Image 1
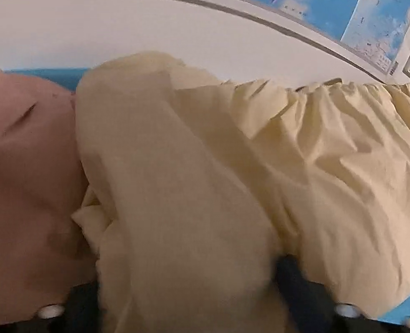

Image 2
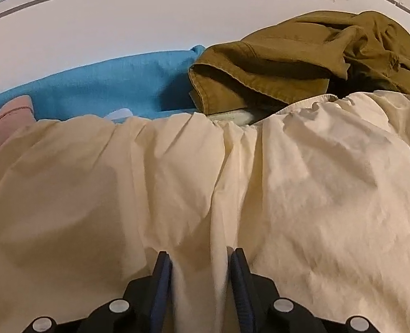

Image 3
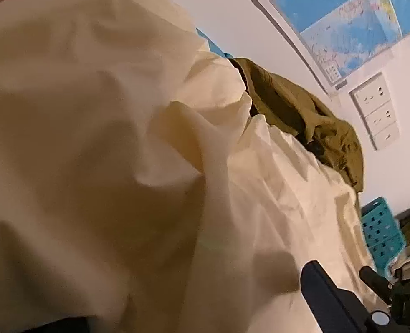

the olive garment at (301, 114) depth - 0.338 m
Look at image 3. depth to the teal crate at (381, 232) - 0.767 m
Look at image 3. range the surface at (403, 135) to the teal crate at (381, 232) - 0.408 m
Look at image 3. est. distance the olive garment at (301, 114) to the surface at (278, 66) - 0.117 m
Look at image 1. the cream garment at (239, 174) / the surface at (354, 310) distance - 0.077 m
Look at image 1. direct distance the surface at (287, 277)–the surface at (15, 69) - 0.310 m
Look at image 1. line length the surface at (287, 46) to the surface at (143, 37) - 0.177 m
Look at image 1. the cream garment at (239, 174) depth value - 0.119 m
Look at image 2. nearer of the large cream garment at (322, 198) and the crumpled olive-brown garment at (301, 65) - The large cream garment
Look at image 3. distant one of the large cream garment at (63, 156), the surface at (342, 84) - The surface at (342, 84)
